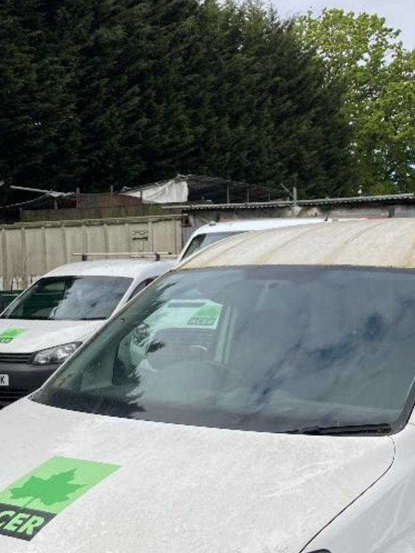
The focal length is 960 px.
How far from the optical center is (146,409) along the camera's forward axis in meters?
3.14

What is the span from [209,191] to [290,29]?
21.3 m

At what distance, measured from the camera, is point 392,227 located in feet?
12.5

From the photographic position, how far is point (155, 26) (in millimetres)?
32785

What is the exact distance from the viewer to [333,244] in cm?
369

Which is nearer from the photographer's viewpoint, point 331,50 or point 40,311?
point 40,311

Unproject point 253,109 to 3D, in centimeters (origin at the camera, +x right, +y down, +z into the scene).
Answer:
(184, -654, 3838)

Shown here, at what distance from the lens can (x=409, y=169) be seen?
48163mm

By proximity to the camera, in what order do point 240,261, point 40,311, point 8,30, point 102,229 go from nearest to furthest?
point 240,261
point 40,311
point 102,229
point 8,30

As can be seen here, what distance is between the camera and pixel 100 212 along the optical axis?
20432 millimetres

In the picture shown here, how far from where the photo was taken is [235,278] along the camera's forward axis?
3668 millimetres

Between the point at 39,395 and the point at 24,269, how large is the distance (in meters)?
14.2

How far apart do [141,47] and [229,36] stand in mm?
8580

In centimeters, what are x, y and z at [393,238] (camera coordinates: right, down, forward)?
(70, -14, 362)

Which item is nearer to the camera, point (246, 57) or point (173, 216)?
point (173, 216)

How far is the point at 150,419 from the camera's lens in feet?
10.0

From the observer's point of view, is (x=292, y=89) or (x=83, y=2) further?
(x=292, y=89)

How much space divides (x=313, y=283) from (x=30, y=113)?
912 inches

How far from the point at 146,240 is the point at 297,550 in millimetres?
14618

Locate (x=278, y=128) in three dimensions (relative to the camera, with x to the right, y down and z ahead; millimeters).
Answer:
(2990, -6141, 40560)

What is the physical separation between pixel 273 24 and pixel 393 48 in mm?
8094

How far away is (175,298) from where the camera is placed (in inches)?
150

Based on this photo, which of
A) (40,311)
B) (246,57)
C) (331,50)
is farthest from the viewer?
(331,50)
